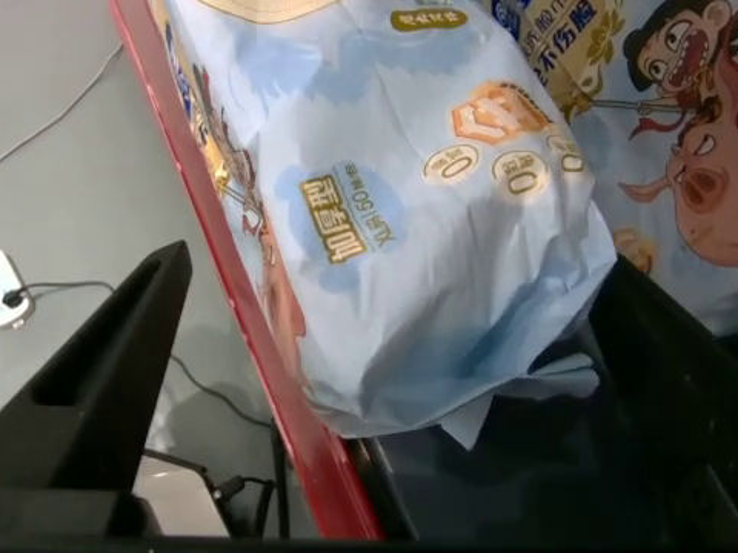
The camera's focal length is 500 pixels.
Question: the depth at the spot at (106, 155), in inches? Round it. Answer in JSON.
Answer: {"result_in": 50}

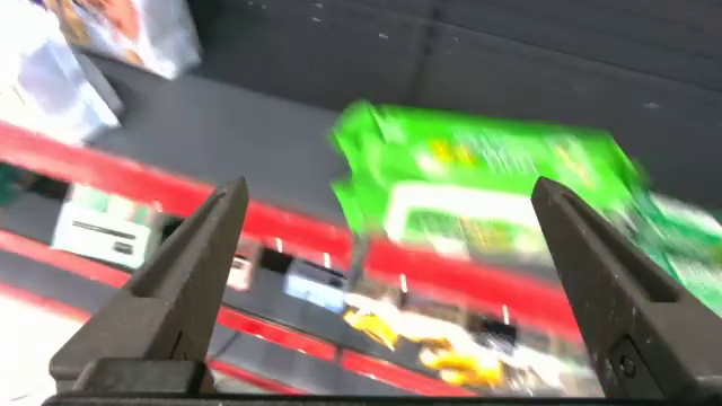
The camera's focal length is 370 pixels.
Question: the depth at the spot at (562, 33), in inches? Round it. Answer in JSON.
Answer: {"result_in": 18}

